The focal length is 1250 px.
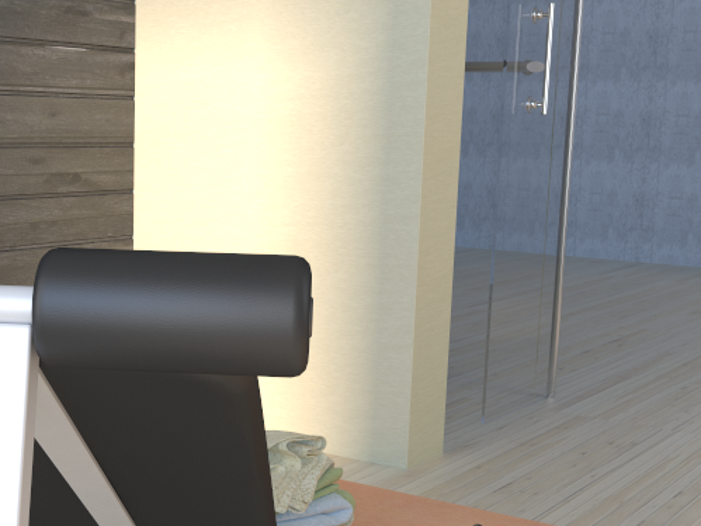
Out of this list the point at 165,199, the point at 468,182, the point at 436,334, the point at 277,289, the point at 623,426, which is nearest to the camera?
the point at 277,289

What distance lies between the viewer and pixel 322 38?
3087 mm

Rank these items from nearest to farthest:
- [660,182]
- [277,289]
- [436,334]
[277,289]
[436,334]
[660,182]

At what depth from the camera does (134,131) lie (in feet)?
11.2

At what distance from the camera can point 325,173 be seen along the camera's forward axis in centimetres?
311

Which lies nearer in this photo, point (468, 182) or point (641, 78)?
point (468, 182)

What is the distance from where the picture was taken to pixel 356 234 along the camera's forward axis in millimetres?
3079

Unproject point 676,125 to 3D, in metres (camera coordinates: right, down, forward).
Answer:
(1.99, -0.83, 7.97)

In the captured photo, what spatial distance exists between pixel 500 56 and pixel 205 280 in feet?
10.8

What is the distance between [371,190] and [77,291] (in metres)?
2.27

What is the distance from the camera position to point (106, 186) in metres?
3.32

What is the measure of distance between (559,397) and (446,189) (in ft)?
3.76

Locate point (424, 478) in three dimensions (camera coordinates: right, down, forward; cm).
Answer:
(18, 52, 299)

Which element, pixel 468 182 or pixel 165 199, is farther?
pixel 468 182

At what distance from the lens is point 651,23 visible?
26.2ft

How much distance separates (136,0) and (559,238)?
1.45 m

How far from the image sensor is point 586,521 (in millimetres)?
2723

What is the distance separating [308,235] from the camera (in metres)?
3.15

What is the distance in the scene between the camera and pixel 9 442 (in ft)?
2.66

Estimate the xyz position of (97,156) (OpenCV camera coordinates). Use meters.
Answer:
(-0.67, -0.28, 3.28)

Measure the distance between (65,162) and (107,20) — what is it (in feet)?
1.31

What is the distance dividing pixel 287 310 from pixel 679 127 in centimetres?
750

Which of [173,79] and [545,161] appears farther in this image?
[545,161]
